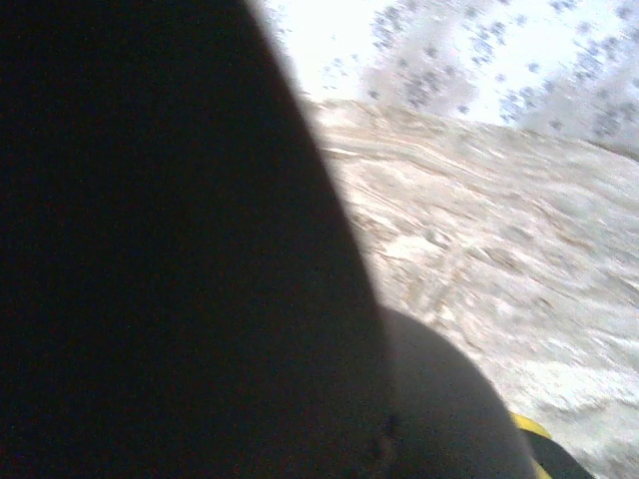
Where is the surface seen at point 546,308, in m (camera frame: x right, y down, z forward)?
(0.196, 0.060, 0.335)

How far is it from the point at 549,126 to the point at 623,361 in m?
0.31

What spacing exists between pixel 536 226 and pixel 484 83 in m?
0.19

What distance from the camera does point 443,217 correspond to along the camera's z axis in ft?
1.30

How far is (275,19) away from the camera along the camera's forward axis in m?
0.46

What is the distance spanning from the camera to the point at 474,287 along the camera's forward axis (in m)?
0.35

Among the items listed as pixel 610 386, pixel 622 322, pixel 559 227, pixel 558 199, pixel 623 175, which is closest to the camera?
pixel 610 386

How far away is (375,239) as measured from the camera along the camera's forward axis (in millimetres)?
375

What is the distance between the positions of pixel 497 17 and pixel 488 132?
13.1 cm

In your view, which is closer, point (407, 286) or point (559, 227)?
point (407, 286)

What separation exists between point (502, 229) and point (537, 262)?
47 millimetres

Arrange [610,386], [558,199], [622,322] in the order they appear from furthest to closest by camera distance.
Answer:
1. [558,199]
2. [622,322]
3. [610,386]

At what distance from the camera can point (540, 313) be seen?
33.2cm

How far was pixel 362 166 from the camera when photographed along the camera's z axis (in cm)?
44.0

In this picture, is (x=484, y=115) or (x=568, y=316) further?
(x=484, y=115)

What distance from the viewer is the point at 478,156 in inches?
18.16

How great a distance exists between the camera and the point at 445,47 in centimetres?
44.7

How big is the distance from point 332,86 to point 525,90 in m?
0.24

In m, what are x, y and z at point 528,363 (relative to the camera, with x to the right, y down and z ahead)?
(0.163, 0.097, 0.303)

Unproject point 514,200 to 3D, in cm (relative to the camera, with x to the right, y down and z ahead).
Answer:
(20.9, -4.3, 41.8)

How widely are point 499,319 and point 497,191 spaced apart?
162 mm

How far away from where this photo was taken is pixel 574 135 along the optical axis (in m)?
0.49

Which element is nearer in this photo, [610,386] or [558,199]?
[610,386]
